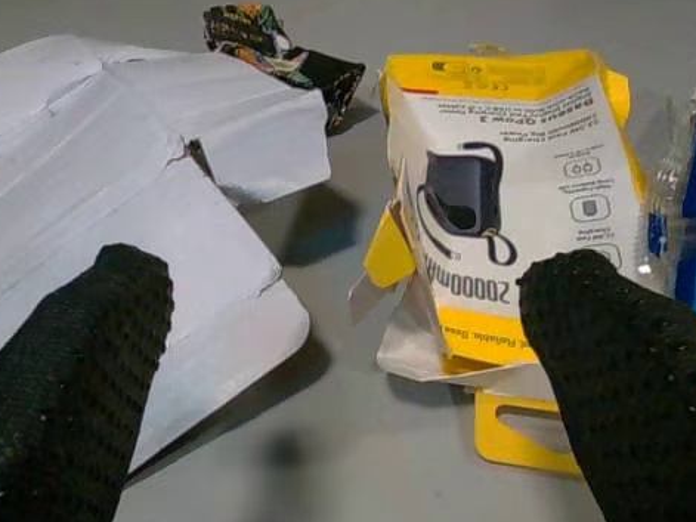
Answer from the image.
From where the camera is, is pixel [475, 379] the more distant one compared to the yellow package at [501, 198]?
nope
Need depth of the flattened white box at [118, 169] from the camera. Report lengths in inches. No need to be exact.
8
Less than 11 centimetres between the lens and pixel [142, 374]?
yep
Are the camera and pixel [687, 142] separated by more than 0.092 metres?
yep
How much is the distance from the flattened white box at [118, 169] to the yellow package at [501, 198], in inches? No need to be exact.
5
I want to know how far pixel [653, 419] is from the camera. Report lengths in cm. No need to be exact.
7
